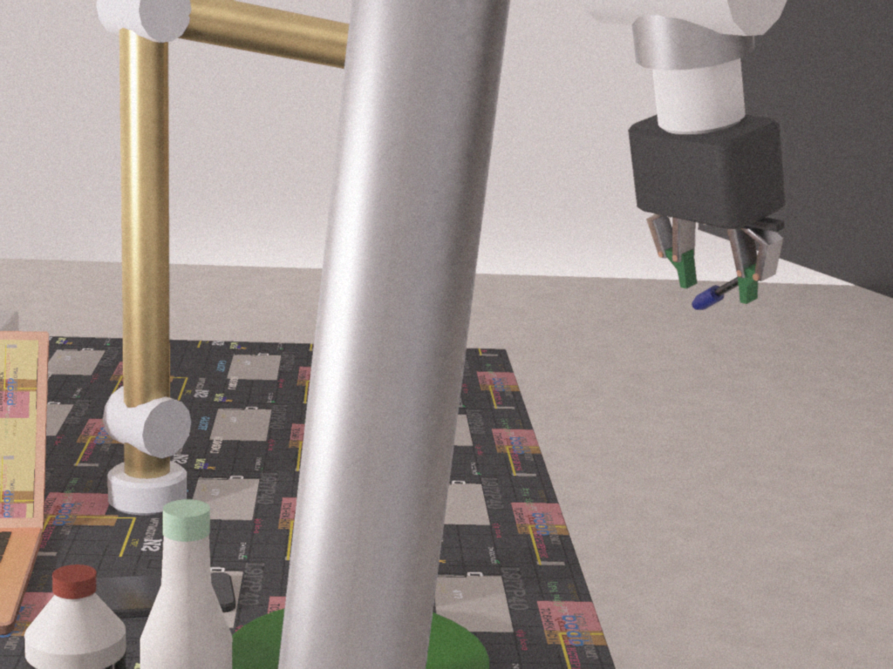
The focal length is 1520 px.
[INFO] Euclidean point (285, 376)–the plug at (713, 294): 1.05 metres
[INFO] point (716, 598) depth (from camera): 2.91 metres
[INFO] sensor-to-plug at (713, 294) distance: 1.09 metres
